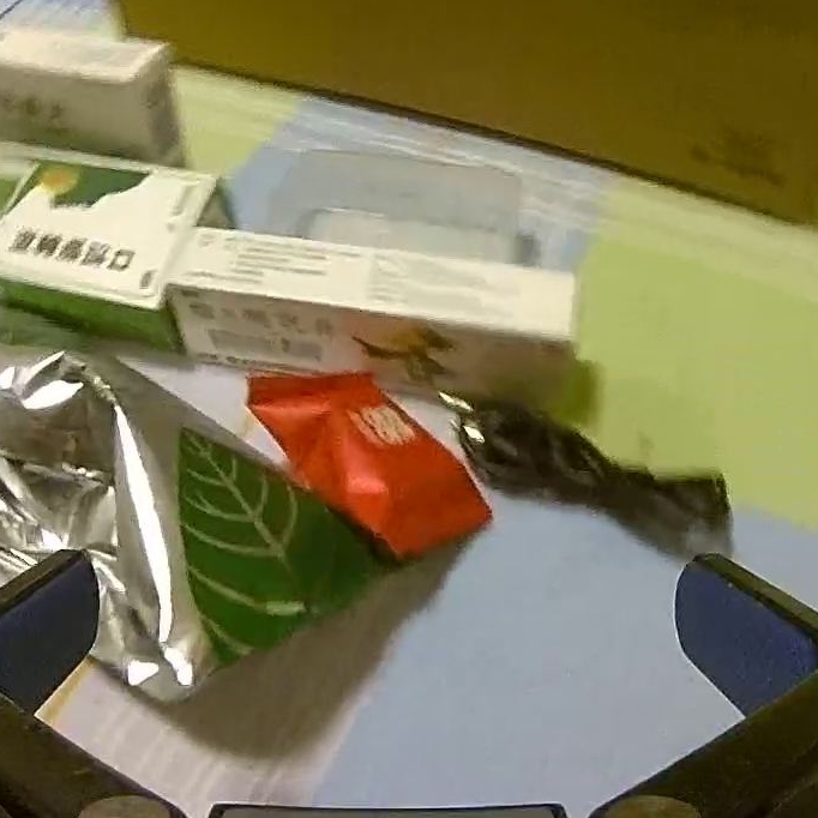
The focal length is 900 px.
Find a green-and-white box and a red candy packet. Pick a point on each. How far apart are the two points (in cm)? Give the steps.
Green-and-white box: at (59, 233), depth ≈ 30.1 cm
Red candy packet: at (352, 444), depth ≈ 25.0 cm
Difference across the image ≈ 12.5 cm
Depth difference = 30.1 - 25.0 = 5.1 cm
Straight-line distance = √(difference across the image² + depth difference²) = √(12.5² + 5.1²) = 13.5 cm
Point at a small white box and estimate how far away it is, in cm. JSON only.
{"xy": [98, 91], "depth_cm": 30.6}
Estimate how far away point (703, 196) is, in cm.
35.1
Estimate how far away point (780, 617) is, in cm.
9.7
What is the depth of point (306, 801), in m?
0.21
